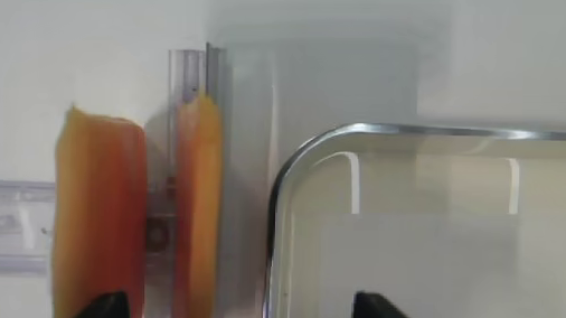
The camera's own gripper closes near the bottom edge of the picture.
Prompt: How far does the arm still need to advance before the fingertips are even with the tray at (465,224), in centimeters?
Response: 8.6 cm.

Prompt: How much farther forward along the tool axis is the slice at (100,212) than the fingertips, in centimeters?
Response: 0.8 cm.

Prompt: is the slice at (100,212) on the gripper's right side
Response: Nope.

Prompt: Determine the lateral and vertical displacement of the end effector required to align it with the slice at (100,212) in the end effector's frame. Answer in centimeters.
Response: Left by 3.1 cm and up by 2.1 cm.

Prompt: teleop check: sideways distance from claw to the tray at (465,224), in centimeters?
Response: Right by 8.6 cm.

